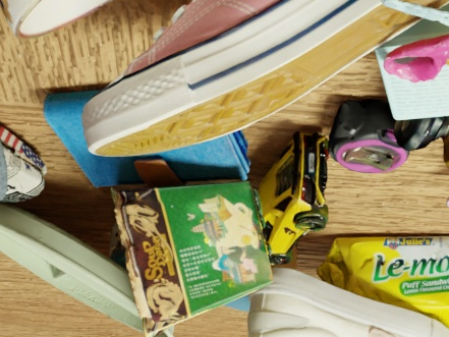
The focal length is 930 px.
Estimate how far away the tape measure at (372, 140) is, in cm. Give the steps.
Opposite edges: (329, 151), (407, 151)
True span ≈ 5.6 cm
Apparent span = 407 − 329 = 78 px
Depth = focal length × true span ÷ apparent span = 930 × 5.6 ÷ 78 = 66.8 cm
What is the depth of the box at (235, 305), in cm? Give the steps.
Opposite edges: (111, 229), (289, 260)
True span ≈ 16.7 cm
Apparent span = √((289 − 111)² + (260 − 229)²) = 181 px
Depth = focal length × true span ÷ apparent span = 930 × 16.7 ÷ 181 = 85.8 cm
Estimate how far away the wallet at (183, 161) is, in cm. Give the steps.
Opposite edges: (63, 144), (242, 134)
True span ≈ 13.4 cm
Apparent span = √((242 − 63)² + (144 − 134)²) = 179 px
Depth = focal length × true span ÷ apparent span = 930 × 13.4 ÷ 179 = 69.6 cm
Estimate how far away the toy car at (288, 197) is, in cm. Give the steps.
Opposite edges: (290, 143), (290, 261)
True span ≈ 9.3 cm
Apparent span = 261 − 143 = 118 px
Depth = focal length × true span ÷ apparent span = 930 × 9.3 ÷ 118 = 73.3 cm
